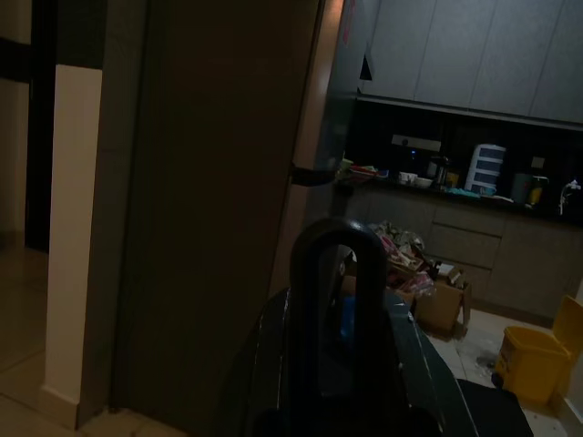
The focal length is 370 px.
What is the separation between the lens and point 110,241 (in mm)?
1042

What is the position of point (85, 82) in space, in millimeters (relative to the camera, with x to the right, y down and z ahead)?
(-524, -332, 929)

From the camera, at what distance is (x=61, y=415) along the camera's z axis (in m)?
1.080

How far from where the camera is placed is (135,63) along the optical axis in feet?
3.280

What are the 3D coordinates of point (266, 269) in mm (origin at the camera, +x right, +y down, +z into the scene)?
(-72, 145, 970)

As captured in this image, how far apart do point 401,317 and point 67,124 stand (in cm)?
109.2

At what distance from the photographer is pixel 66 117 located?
37.59 inches

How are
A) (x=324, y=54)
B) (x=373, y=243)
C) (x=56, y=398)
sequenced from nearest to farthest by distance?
(x=373, y=243), (x=324, y=54), (x=56, y=398)

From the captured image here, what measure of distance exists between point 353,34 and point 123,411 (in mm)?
1353

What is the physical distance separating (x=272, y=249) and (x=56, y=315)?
0.646 meters

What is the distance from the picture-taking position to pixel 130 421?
3.751 ft

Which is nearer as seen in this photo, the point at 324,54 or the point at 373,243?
the point at 373,243

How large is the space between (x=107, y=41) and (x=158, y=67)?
135 mm

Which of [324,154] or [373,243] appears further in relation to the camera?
[324,154]

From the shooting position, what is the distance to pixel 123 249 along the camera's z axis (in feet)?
3.566

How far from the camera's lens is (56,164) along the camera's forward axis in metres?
0.981

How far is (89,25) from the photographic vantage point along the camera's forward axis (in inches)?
35.73

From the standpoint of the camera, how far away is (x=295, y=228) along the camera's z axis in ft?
3.091

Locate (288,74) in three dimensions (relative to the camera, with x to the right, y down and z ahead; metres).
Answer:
(-0.013, -0.346, 0.911)

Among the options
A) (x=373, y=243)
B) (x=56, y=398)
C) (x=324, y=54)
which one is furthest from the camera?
(x=56, y=398)

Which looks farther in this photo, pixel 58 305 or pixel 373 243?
pixel 58 305

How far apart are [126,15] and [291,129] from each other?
51.5cm

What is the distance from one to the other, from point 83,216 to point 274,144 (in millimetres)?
539
